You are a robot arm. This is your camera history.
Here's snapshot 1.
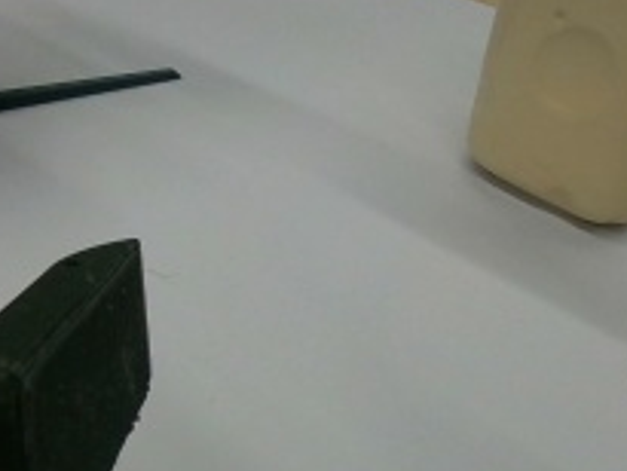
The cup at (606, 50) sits 224 mm from the camera.
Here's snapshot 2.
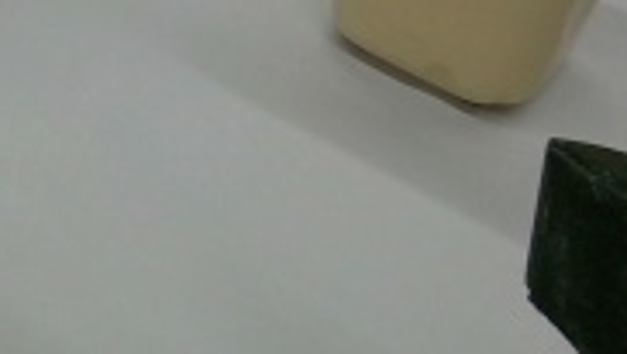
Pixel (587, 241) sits 95 mm from the camera.
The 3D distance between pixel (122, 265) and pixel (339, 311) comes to 59 mm.
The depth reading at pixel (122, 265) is 197 mm.
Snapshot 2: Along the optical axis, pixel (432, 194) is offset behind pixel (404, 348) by 46 mm.
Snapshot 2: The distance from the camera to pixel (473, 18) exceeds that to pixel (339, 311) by 52 mm.
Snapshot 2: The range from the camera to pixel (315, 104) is 267 mm.
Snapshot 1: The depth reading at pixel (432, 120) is 327 mm.
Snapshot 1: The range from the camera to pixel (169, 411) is 189 mm.
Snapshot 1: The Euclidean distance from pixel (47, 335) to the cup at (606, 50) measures 214 mm.
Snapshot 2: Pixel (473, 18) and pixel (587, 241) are 173 mm apart.
